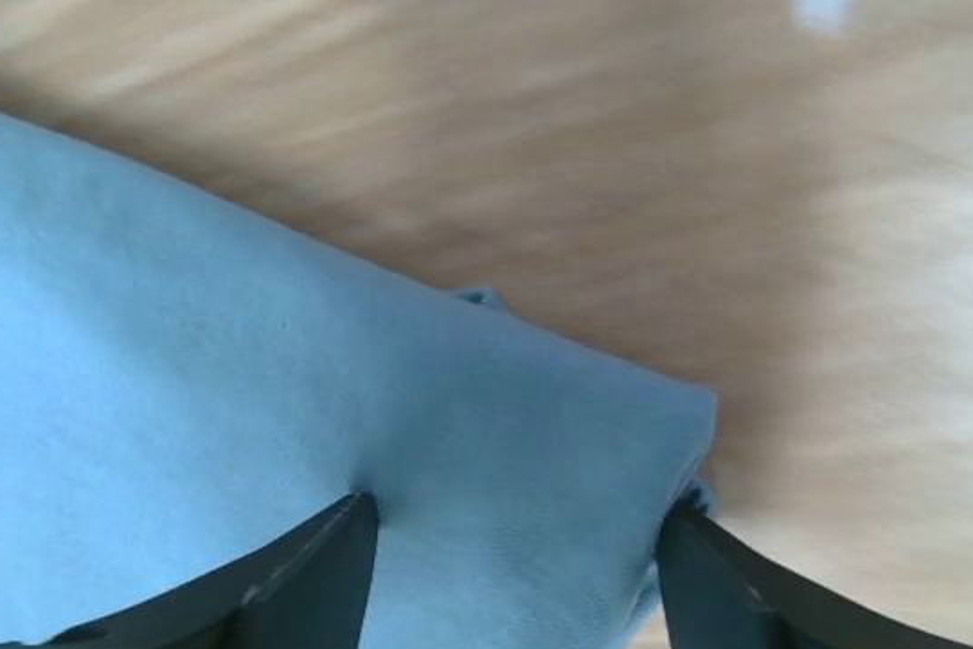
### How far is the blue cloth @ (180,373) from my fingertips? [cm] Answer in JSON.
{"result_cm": 7.8}

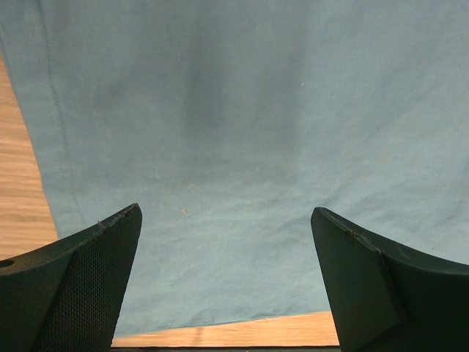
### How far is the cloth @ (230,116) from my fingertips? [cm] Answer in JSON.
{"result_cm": 8.7}

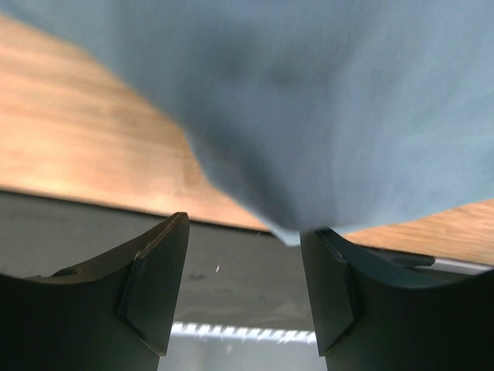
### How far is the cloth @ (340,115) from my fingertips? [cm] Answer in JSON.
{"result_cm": 6.8}

